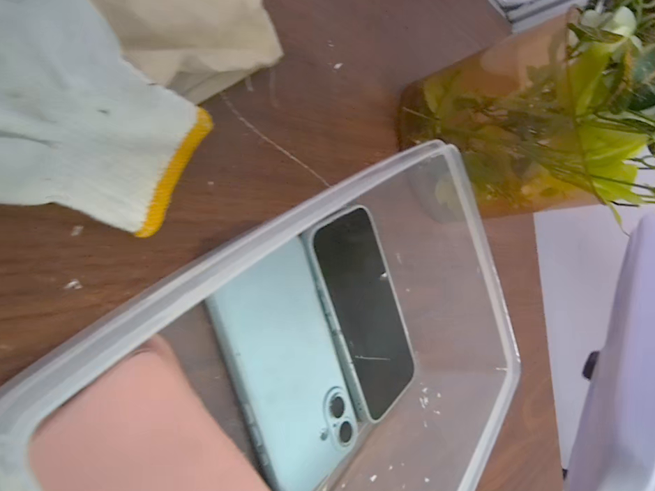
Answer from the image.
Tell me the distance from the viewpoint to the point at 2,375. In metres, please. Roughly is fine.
0.22 m
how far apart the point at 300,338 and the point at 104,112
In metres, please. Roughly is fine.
0.16 m
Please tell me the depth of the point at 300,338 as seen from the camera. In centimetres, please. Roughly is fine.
31 cm
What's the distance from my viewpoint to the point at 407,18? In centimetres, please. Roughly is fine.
48 cm
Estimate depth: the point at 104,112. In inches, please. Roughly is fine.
9 in
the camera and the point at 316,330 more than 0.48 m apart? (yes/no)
no
